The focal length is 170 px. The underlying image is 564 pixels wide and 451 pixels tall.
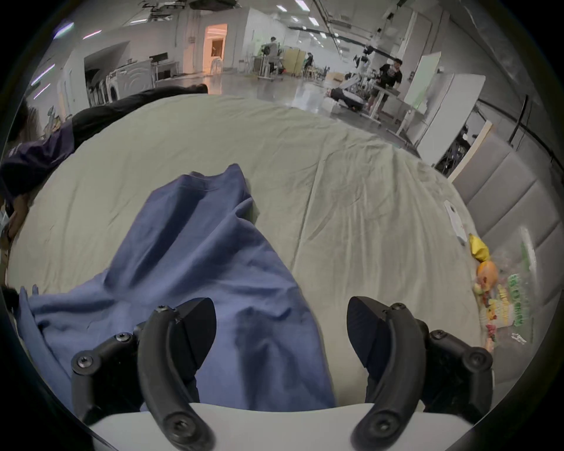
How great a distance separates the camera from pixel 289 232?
19.7cm

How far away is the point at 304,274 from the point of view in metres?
0.170

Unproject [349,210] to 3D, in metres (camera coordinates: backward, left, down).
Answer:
(-0.238, -0.101, -0.024)

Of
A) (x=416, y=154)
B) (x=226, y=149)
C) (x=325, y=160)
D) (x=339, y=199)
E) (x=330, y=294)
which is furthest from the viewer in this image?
(x=416, y=154)

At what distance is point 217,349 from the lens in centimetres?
11.3

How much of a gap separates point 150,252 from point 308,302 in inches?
6.80

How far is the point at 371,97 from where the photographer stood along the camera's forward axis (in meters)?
2.499

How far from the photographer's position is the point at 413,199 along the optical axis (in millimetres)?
300

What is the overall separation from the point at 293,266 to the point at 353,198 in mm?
160

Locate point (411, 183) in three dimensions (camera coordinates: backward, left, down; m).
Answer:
(-0.344, -0.340, -0.111)

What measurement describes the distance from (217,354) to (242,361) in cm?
2.2

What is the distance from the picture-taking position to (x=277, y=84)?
128.26 inches

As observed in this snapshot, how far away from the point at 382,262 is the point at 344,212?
90 mm

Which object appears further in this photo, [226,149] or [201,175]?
[226,149]

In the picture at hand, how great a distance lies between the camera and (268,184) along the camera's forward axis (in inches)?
9.42

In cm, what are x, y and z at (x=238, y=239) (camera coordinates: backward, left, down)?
(-16.7, 4.4, 1.4)

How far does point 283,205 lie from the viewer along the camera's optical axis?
0.220 meters

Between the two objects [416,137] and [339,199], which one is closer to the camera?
[339,199]

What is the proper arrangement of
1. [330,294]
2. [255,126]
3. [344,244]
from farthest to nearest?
1. [255,126]
2. [344,244]
3. [330,294]

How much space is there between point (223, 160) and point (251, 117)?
23.4 cm

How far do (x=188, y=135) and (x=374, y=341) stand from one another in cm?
43.5

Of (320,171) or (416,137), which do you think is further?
(416,137)

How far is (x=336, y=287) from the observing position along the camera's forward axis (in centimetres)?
16.7
